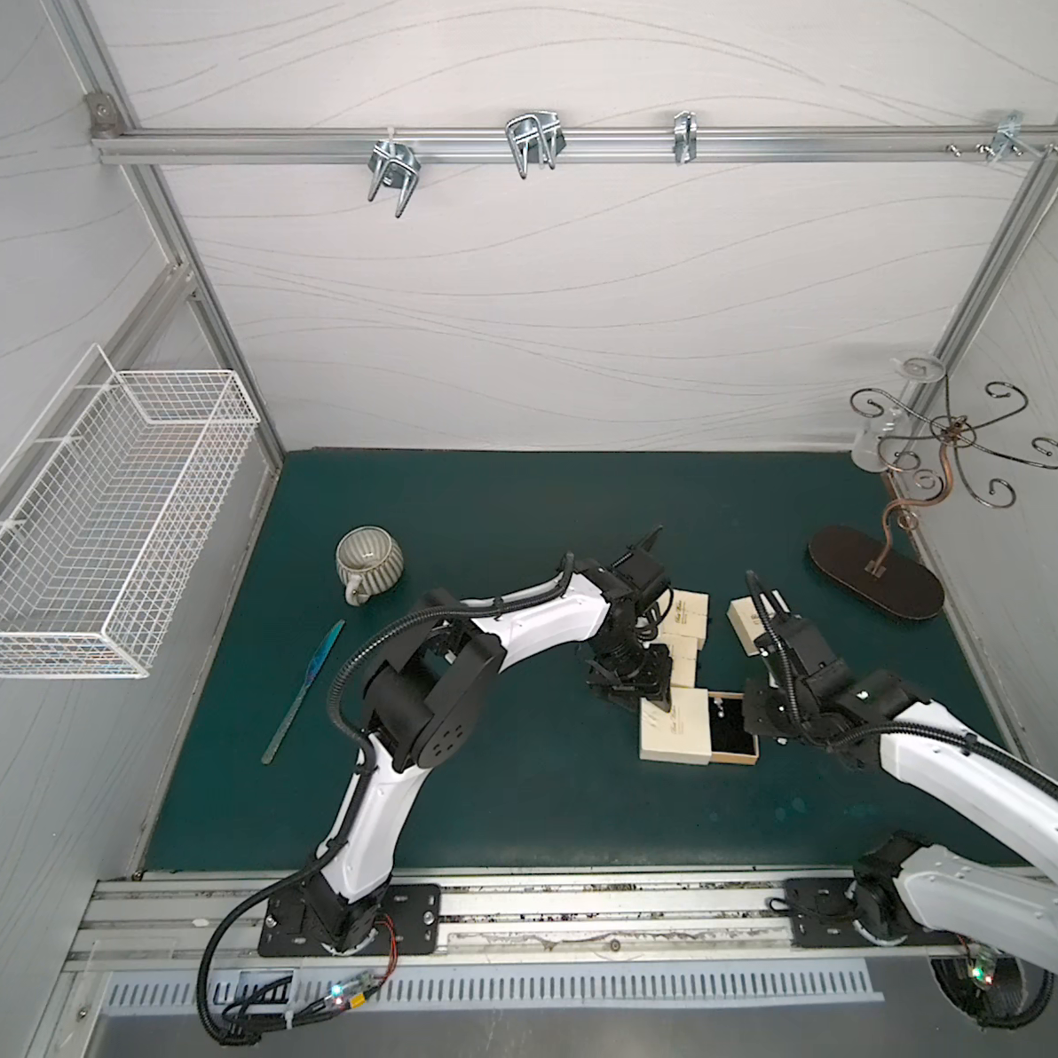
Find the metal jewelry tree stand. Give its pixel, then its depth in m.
(930, 437), 0.824 m
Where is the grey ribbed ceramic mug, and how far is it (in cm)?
(369, 556), 107.4 cm
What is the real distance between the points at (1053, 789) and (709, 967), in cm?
43.4
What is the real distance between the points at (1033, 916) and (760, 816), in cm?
34.3
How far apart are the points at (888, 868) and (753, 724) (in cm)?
18.6
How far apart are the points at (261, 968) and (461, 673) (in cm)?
49.4
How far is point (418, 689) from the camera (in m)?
0.548
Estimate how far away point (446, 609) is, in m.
0.558
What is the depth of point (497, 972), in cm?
71.7
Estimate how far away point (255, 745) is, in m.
0.880
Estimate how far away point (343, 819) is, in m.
0.616
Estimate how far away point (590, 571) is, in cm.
72.4
